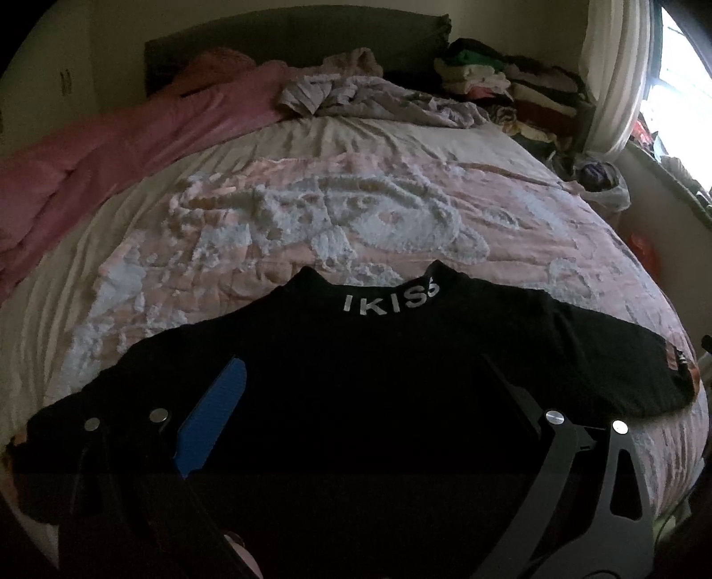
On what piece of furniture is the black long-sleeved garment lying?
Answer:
On a bed
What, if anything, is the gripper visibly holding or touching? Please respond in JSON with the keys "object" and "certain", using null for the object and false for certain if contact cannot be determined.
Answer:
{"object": null, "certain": false}
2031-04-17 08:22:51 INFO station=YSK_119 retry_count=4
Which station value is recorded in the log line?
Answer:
The station recorded in the log line is YSK_119.
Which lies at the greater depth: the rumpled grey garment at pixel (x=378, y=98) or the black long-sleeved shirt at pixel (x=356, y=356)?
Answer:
the rumpled grey garment
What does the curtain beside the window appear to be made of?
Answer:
Light, thin fabric
